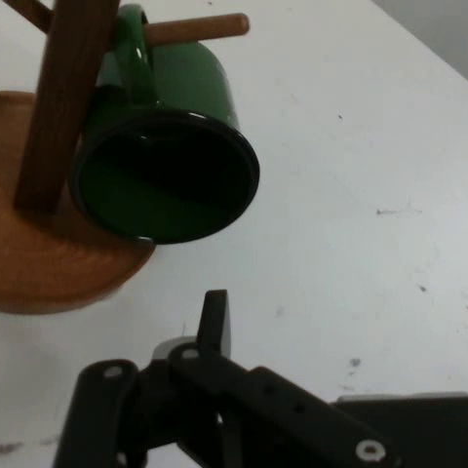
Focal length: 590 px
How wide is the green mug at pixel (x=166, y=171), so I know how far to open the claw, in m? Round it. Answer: 0.08 metres
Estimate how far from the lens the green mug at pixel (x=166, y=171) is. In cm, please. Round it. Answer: 34 centimetres
